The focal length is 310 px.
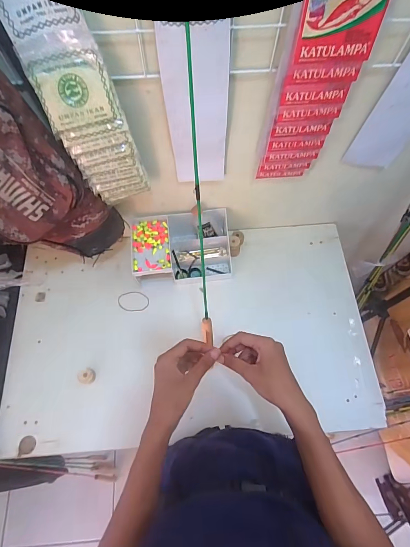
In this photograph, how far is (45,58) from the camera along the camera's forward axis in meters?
0.392

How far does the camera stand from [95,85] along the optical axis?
415mm

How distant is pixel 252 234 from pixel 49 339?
22.28 inches

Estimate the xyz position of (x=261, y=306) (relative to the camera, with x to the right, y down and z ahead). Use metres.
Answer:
(0.141, 0.082, 0.787)

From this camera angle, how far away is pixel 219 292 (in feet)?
2.612

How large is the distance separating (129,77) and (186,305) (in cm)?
48.5

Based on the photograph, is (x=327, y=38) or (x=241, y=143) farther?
(x=241, y=143)

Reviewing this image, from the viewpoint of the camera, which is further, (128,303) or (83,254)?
(128,303)

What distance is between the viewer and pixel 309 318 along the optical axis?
75.1cm

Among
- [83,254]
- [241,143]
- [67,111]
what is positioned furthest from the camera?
[83,254]

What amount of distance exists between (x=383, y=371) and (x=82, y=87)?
1333 mm

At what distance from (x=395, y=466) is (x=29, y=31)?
1.532m

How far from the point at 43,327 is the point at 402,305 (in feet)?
3.672

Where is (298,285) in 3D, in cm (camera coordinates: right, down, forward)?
(23.4, 2.9, 78.6)

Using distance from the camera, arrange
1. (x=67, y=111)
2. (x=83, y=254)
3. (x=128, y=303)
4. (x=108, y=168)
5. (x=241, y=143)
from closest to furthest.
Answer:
1. (x=67, y=111)
2. (x=108, y=168)
3. (x=241, y=143)
4. (x=83, y=254)
5. (x=128, y=303)

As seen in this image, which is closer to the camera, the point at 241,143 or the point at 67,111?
the point at 67,111

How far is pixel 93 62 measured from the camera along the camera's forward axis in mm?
399

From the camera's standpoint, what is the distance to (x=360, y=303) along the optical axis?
905mm

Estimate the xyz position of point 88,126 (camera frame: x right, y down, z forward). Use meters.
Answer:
(-0.165, -0.208, 0.445)

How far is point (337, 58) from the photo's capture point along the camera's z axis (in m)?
0.407

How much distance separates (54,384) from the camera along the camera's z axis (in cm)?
69.3

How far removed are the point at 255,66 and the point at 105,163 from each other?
0.269 metres

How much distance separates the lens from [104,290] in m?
0.773
